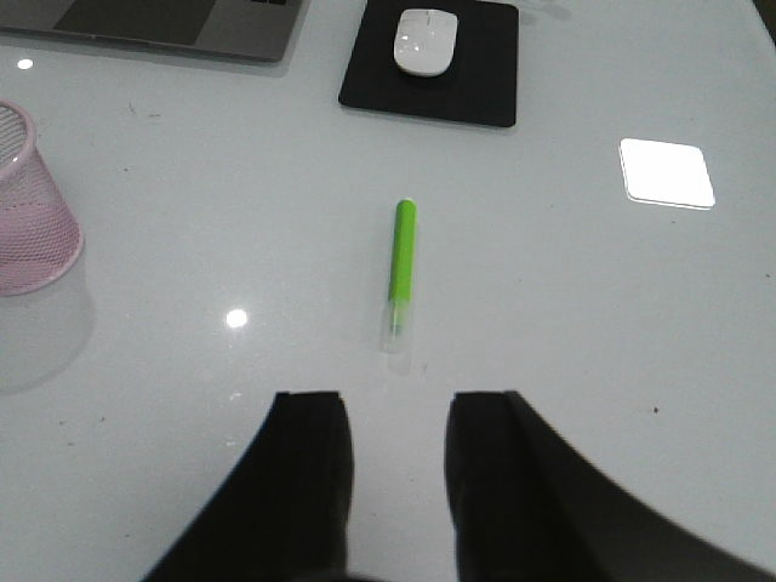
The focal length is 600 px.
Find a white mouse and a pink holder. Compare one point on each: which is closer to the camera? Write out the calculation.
White mouse: at (424, 43), depth ≈ 57.3 cm
Pink holder: at (41, 237), depth ≈ 39.2 cm
Compare the depths: 39.2 < 57.3
Closer to the camera: pink holder
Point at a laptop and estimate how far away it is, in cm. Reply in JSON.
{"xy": [249, 29], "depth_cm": 59.4}
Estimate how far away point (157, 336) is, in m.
0.398
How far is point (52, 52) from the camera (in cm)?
56.8
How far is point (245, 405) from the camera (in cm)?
37.4
